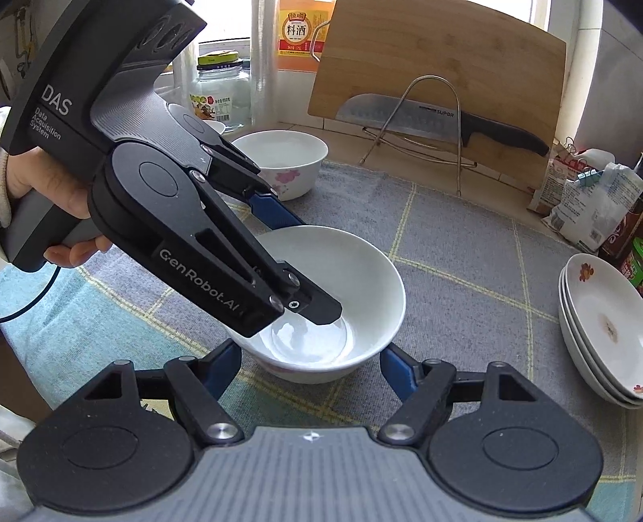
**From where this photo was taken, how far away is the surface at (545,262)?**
281 mm

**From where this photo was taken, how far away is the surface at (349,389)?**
183 mm

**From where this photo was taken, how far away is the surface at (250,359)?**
191 mm

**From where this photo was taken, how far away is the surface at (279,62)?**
438 mm

